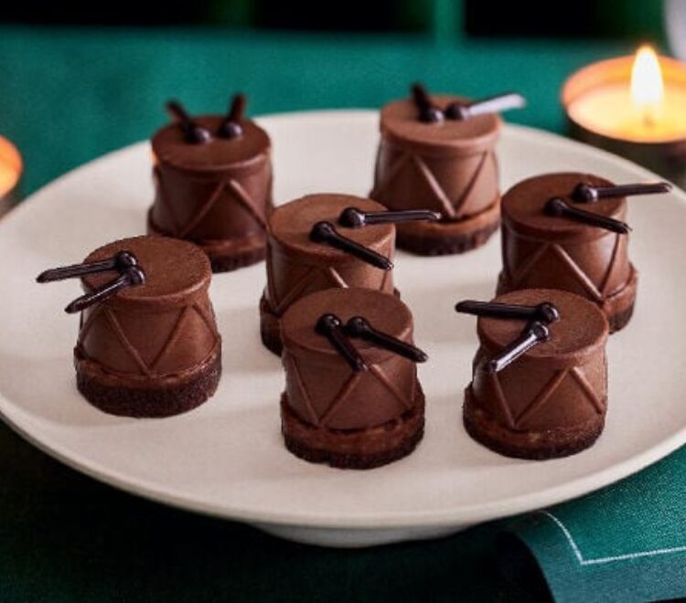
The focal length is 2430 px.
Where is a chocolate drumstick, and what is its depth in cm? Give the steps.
Pixel: (383, 216)
Endpoints: (338, 218), (440, 214)
Apparent size = sqrt((440 - 338)^2 + (218 - 214)^2) = 102 px
Physical size: about 3.1 cm
Depth = focal length * physical size / apparent size = 2430 * 3.1 / 102 = 73.9 cm
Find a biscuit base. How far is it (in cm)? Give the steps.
Pixel: (147, 388)
Endpoints: (78, 388), (215, 388)
Apparent size = 215 - 78 = 137 px
Physical size: about 4.0 cm
Depth = focal length * physical size / apparent size = 2430 * 4.0 / 137 = 70.9 cm
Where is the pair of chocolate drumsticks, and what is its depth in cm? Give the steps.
Pixel: (202, 132)
Endpoints: (178, 123), (242, 118)
Apparent size = sqrt((242 - 178)^2 + (123 - 118)^2) = 64 px
Physical size: about 2.1 cm
Depth = focal length * physical size / apparent size = 2430 * 2.1 / 64 = 79.7 cm
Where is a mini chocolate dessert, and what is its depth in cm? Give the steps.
Pixel: (145, 328)
Endpoints: (131, 238), (158, 416)
Apparent size = sqrt((158 - 131)^2 + (416 - 238)^2) = 180 px
Physical size: about 5.2 cm
Depth = focal length * physical size / apparent size = 2430 * 5.2 / 180 = 70.2 cm
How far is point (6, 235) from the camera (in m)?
0.801
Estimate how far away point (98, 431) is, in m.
0.704
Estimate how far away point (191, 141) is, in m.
0.785
